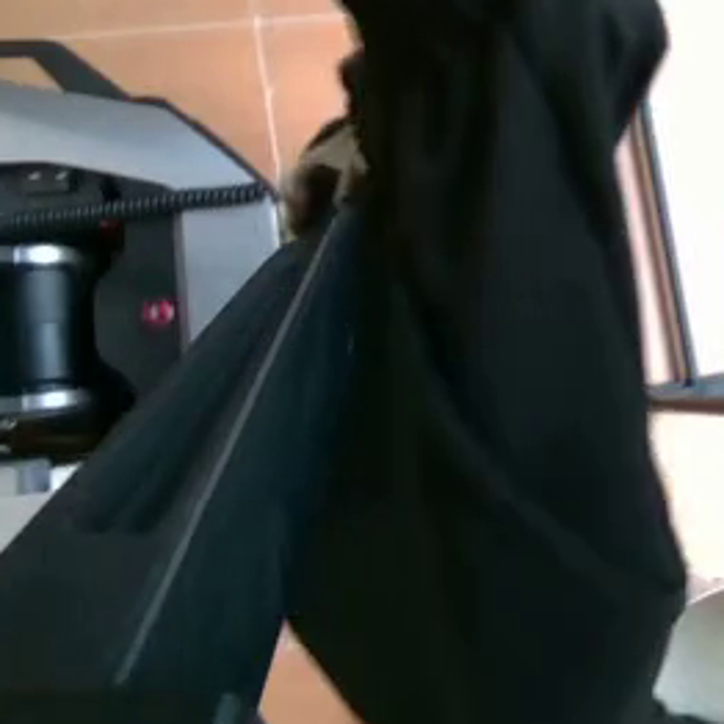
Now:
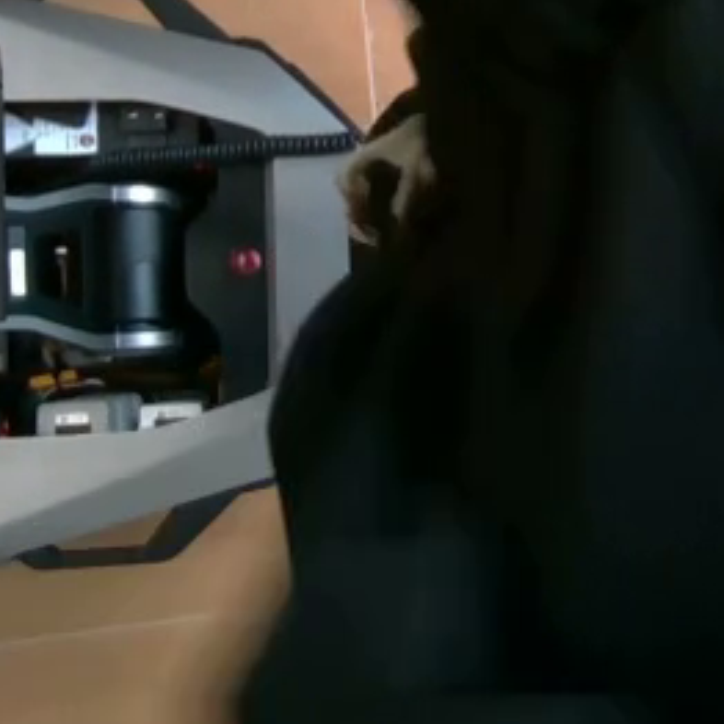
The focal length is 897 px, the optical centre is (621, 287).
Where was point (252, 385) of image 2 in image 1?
hidden
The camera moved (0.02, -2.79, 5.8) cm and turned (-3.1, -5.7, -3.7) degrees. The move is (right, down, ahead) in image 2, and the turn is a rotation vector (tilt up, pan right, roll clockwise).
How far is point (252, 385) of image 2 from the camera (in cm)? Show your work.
Match in image 1: hidden, so can't triangulate
Estimated depth ~ 110.3 cm
